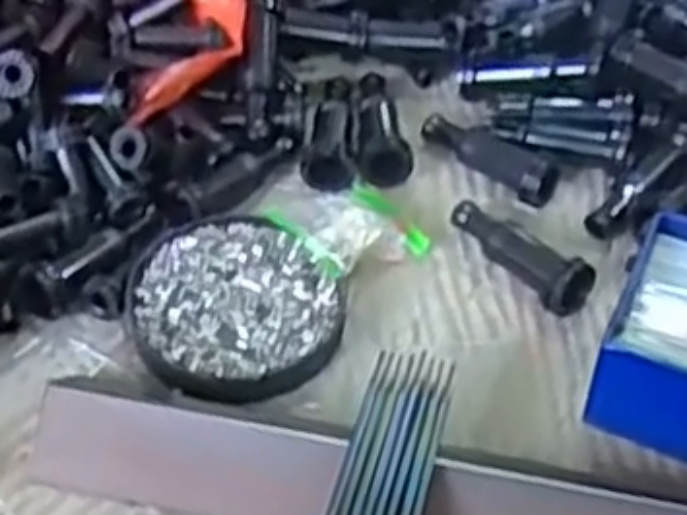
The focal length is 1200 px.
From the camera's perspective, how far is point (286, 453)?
0.419m

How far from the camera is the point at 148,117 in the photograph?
0.522 metres

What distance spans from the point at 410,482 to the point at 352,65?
256 millimetres

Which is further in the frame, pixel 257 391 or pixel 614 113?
pixel 614 113

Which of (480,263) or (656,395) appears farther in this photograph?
(480,263)

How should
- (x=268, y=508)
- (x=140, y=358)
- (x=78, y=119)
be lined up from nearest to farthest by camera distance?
(x=268, y=508), (x=140, y=358), (x=78, y=119)

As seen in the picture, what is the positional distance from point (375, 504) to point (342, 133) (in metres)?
0.207

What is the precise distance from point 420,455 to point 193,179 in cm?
17.4

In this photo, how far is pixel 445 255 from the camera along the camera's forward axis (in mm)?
508

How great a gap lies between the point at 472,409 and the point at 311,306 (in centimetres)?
7.6

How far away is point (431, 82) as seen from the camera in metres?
0.588

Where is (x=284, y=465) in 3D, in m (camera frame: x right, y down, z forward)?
(-0.021, 0.073, 0.419)

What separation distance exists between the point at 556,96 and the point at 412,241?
0.375ft

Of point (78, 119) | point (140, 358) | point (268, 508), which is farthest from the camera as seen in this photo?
point (78, 119)

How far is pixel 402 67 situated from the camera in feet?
1.935

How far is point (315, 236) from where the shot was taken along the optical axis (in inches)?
18.95

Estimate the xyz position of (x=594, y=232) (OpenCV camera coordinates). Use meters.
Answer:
(0.107, -0.011, 0.510)

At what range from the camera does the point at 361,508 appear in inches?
15.31

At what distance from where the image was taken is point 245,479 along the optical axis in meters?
0.420

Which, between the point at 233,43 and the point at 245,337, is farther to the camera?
the point at 233,43

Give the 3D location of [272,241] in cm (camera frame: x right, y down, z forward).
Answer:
(-2.9, -0.6, 49.4)

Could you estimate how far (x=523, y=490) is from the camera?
0.401 meters

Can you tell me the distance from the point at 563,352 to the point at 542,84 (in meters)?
0.148
